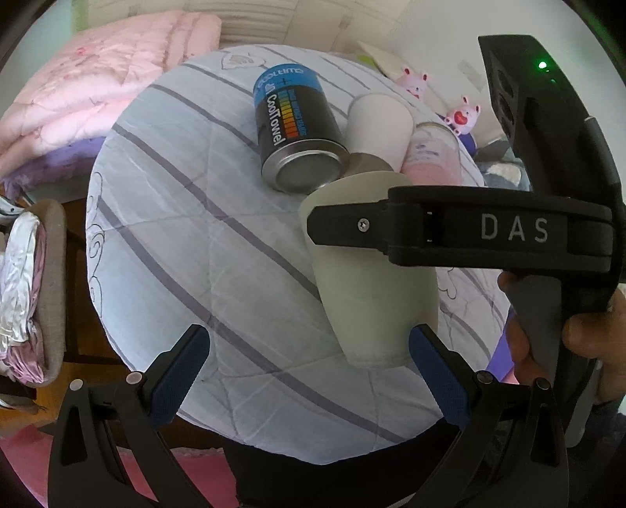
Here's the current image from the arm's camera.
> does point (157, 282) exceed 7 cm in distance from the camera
yes
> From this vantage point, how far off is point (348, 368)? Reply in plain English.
Looking through the camera, point (348, 368) is about 15 cm away.
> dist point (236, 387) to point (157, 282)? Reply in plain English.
Between point (236, 387) and point (157, 282), the distance is 8 cm.
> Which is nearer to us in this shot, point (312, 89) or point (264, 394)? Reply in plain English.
In the comparison between point (312, 89) and point (264, 394), the closer to the camera is point (264, 394).
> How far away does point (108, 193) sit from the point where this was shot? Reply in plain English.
As far as I can tell, point (108, 193) is 14 cm from the camera.
